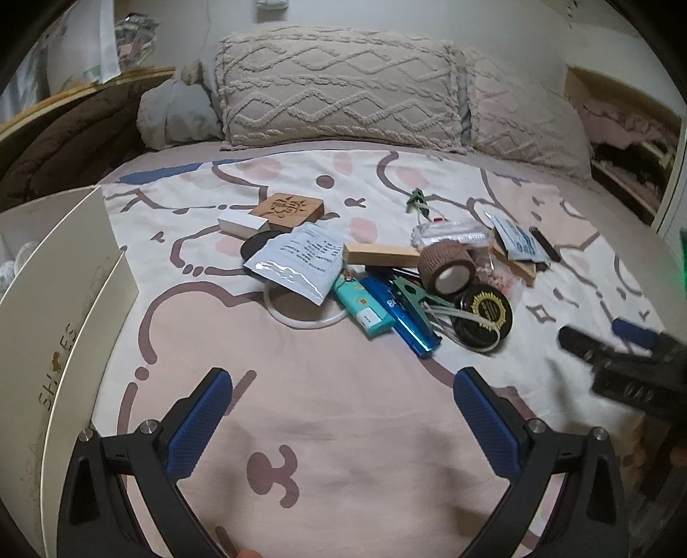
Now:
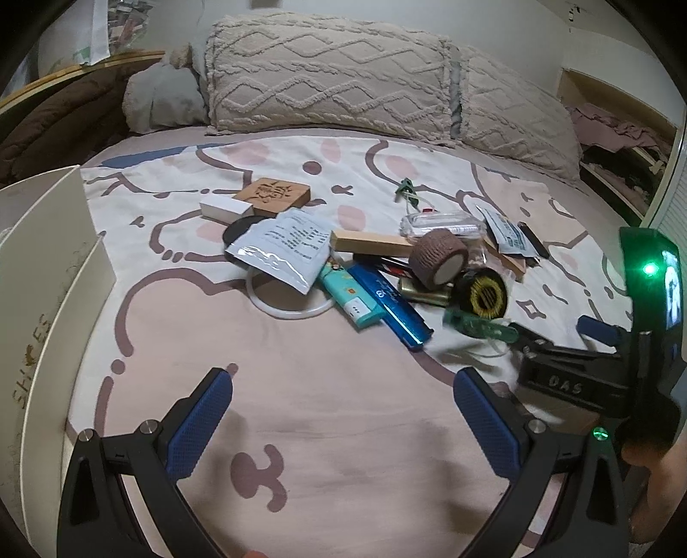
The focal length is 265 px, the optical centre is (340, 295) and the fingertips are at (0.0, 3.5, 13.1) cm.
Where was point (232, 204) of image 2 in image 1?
[248, 219]
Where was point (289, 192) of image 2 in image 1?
[303, 207]
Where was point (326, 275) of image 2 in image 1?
[340, 287]
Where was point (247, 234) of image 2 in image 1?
[263, 248]
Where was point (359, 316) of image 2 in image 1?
[370, 325]
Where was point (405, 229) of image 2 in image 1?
[416, 240]
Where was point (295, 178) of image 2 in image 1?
[309, 192]
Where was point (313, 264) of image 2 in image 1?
[327, 276]
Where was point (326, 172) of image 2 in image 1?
[339, 186]
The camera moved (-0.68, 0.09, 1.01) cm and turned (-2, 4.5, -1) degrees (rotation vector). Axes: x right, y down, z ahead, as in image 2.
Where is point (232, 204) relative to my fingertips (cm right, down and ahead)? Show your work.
In image 1: (248, 219)
Lens distortion: too large to triangulate
Depth by eye: about 23.9 cm
Right of the camera: about -10.9 cm
Down from the camera: about -9.1 cm
Offset = (right, down, depth) - fingertips = (-10.9, -9.1, 23.9) - (0.0, 3.5, 13.1) = (-10.9, -12.6, 10.8) cm
Between the fingers? no
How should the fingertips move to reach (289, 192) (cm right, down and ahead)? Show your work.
In image 1: (303, 207)
Lens distortion: small
With the camera's turn undone = (303, 207) rotated by (2, -4.5, 1) degrees = (283, 194)
Parallax in x = 283 - 289 = -6 px, too small to triangulate
Depth by eye: about 26.3 cm
Right of the camera: about -5.4 cm
Down from the camera: about -10.9 cm
Offset = (right, down, depth) - fingertips = (-5.4, -10.9, 26.3) - (0.0, 3.5, 13.1) = (-5.4, -14.4, 13.2) cm
Between the fingers? no
